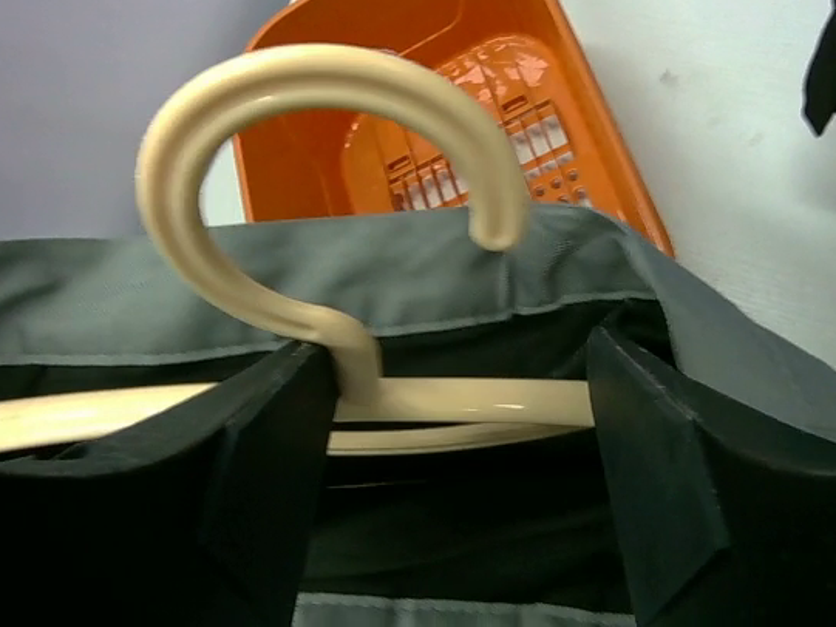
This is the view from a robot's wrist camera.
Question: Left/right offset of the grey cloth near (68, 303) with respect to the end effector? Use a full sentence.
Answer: The side offset from the fingertips to the grey cloth near (68, 303) works out to 119 millimetres to the left.

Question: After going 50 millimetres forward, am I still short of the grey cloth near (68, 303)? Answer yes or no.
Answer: No.

